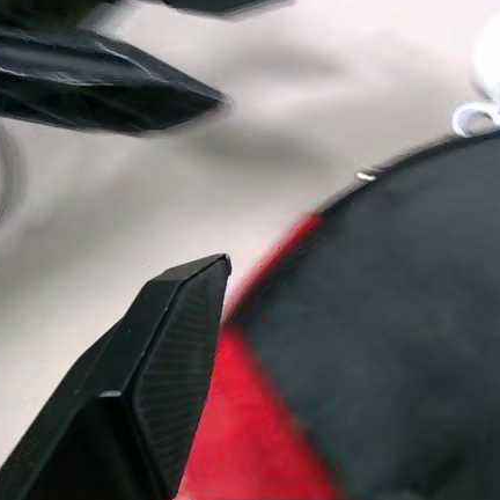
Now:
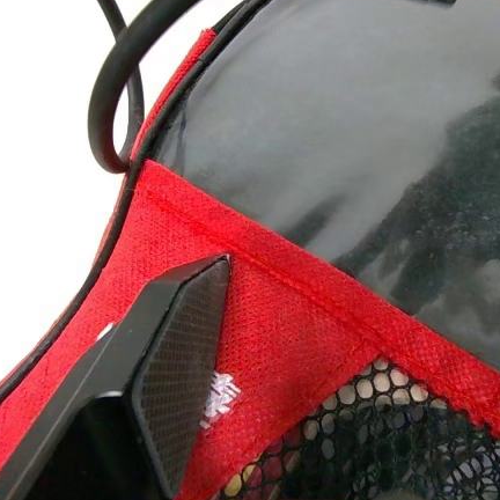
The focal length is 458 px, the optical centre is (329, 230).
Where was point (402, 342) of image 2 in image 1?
out of view
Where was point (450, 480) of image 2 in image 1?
out of view
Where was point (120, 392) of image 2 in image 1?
on the gripper
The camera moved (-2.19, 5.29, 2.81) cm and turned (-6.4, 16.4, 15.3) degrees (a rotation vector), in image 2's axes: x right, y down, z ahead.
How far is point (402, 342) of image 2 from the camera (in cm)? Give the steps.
Same point in image 1: out of view, so can't triangulate
Depth by eye ≈ 9.2 cm
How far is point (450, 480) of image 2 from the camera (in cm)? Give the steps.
Same point in image 1: out of view, so can't triangulate
Depth by eye ≈ 8.3 cm
